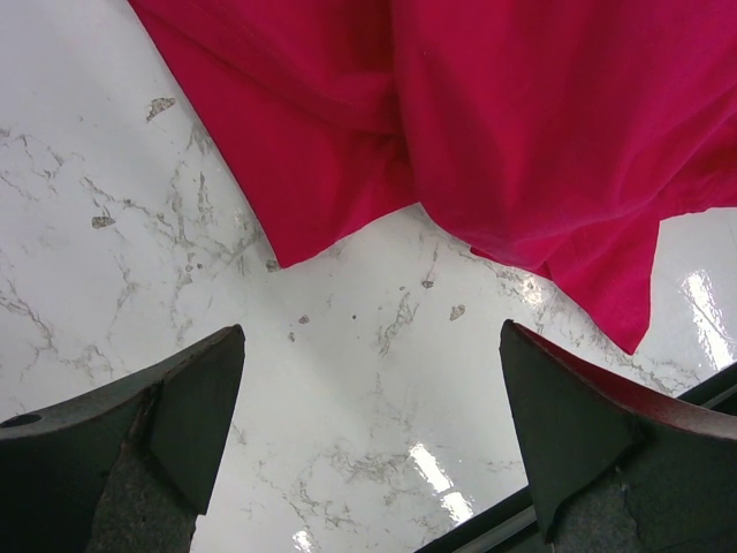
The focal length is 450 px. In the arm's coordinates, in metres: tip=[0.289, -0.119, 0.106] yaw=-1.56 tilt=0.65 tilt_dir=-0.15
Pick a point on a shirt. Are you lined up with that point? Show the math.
Shirt: at (484, 127)
Going straight down, the gripper lands at: (351, 270)
Gap right in the image ≈ 0.049 m
Gap up in the image ≈ 0.067 m
Image right, in the arm's axes = (cos(yaw), sin(yaw)) = (cos(-1.56), sin(-1.56)) = (0.011, -1.000)
Image up, in the arm's axes = (-sin(yaw), cos(yaw)) = (1.000, 0.011)
Move = gap right × image right + gap up × image up = 0.049 × (0.011, -1.000) + 0.067 × (1.000, 0.011) = (0.068, -0.048) m
Goal = tip + move = (0.289, -0.119) + (0.068, -0.048) = (0.357, -0.167) m
Length of the move = √(0.068² + (-0.048)²) = 0.083 m
Lined up (within 0.02 m)? 0.083 ≥ 0.02, so no
